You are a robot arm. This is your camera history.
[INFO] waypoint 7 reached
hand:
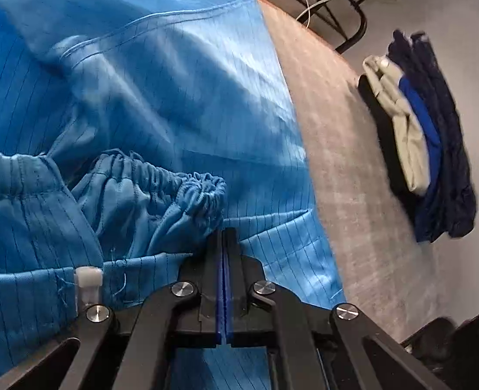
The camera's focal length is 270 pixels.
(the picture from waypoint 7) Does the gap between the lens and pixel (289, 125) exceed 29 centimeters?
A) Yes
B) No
B)

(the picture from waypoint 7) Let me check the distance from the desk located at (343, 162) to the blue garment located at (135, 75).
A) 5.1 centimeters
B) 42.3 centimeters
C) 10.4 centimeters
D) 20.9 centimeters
D)

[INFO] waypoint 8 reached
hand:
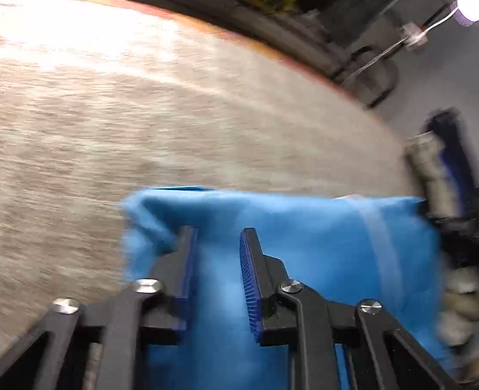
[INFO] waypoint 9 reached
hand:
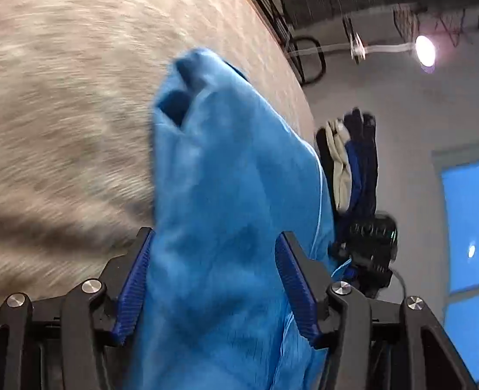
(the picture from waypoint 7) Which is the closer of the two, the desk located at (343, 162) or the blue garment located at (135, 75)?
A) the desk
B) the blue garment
B)

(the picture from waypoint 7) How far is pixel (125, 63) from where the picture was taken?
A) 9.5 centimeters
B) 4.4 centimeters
A)

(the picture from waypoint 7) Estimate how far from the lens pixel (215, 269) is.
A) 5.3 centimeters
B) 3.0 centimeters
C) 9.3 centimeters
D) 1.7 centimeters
C)

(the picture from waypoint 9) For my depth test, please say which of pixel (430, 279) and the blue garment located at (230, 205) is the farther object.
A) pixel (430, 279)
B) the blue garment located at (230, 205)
A)

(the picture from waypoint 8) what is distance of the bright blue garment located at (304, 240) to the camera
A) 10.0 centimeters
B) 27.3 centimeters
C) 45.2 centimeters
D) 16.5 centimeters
D)

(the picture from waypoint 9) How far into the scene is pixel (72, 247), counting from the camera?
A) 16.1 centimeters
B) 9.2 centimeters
B)

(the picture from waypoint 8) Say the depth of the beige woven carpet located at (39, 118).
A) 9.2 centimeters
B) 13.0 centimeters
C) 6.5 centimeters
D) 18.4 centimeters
B)

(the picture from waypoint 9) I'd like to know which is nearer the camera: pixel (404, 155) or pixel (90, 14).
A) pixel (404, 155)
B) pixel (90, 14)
B)

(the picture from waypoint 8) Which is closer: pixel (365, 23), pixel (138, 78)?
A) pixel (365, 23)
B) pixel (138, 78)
B)

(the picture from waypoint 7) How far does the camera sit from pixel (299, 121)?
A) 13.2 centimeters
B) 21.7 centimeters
B)

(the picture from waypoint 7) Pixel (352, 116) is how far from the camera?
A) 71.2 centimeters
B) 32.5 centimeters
B)

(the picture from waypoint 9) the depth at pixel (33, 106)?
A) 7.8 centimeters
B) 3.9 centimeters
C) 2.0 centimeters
A)

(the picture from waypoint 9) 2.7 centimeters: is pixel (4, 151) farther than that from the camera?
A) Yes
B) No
A)

